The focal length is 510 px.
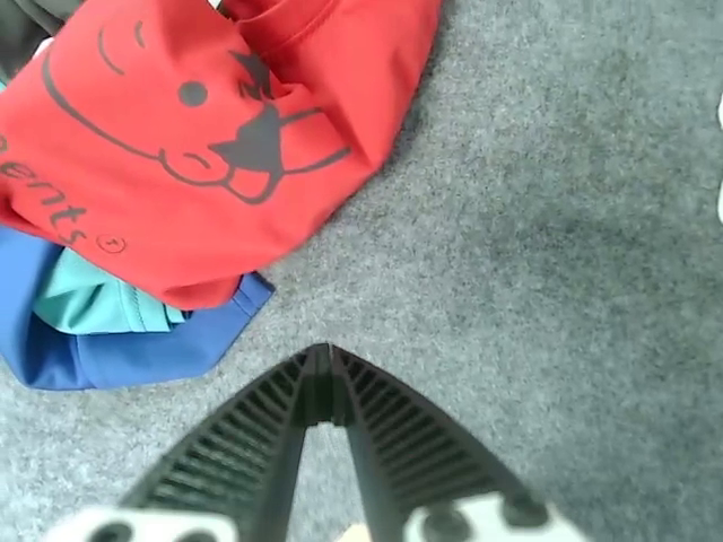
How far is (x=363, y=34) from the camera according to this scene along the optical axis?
0.216m

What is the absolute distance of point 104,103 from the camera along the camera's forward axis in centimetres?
18.3

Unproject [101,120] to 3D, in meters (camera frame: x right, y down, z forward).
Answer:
(-0.095, -0.056, 0.187)

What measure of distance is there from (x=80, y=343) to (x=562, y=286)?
237 mm

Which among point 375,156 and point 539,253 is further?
point 539,253

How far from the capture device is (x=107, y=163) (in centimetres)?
19.7

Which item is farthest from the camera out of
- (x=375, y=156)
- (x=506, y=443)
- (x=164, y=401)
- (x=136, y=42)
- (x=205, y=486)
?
(x=164, y=401)

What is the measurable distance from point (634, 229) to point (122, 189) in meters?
0.226

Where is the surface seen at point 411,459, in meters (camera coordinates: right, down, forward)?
(0.009, 0.032, 0.087)

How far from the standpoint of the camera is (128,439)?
10.66 inches

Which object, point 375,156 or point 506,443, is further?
point 506,443

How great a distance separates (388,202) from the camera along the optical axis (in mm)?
256

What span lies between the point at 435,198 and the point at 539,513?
0.635ft

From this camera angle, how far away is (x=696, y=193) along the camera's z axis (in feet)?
0.774

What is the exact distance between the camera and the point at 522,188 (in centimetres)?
24.7

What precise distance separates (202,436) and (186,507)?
0.018m

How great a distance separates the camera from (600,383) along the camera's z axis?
0.783ft
